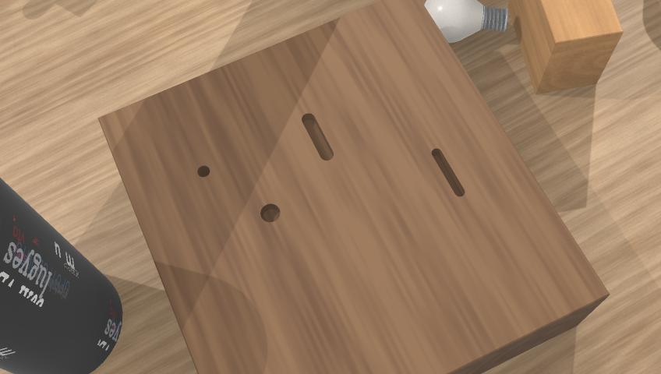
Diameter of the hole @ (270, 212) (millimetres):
8 mm
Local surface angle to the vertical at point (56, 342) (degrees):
0 deg
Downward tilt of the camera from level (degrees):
66 deg
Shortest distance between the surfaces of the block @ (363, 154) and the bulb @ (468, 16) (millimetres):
10 mm
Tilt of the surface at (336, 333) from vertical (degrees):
90 deg
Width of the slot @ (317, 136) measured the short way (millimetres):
6 mm
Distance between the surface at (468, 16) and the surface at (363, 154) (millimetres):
104 mm
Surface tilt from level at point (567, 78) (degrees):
90 deg
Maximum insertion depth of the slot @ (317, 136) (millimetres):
5 mm
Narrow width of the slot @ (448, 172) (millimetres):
4 mm
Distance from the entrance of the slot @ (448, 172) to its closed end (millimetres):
7 mm
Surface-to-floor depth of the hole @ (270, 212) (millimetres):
5 mm
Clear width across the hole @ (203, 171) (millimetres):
5 mm
